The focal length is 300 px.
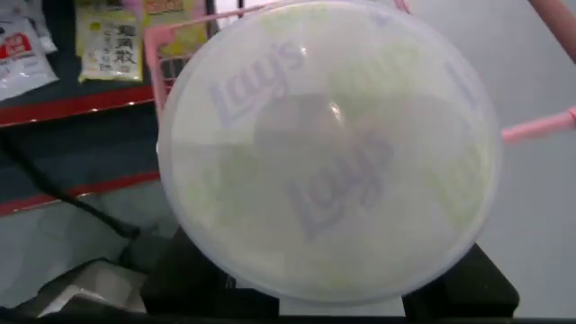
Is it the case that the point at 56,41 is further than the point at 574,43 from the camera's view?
Yes

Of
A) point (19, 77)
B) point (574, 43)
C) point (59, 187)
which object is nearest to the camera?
point (574, 43)

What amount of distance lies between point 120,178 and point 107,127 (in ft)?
0.599

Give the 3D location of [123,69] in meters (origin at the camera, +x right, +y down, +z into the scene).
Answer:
(-0.363, -0.212, 0.664)

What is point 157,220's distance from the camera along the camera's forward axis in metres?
1.064

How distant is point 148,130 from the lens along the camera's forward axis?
1.026 m

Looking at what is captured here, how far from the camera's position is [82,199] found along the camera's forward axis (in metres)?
1.038

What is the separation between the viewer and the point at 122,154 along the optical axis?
3.275ft

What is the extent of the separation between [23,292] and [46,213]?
0.254 m

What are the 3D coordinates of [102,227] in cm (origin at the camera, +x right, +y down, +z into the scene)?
(-64.0, 22.2, 103.6)

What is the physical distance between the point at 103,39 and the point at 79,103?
156 millimetres

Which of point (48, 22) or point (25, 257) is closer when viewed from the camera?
point (48, 22)

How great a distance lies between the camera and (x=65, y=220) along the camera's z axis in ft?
3.367

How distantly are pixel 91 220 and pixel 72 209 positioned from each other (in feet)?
0.256

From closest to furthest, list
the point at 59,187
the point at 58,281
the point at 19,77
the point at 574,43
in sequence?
the point at 574,43, the point at 19,77, the point at 58,281, the point at 59,187

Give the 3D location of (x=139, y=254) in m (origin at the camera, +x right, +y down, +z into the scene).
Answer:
(-0.506, 0.315, 1.033)

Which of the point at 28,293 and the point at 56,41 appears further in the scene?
the point at 28,293

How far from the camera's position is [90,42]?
66.5cm

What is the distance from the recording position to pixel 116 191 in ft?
3.498

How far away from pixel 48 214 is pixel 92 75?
658 mm

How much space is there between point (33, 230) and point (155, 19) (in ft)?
2.883

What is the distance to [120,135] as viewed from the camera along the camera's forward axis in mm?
1011

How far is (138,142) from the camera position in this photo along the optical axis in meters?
1.012
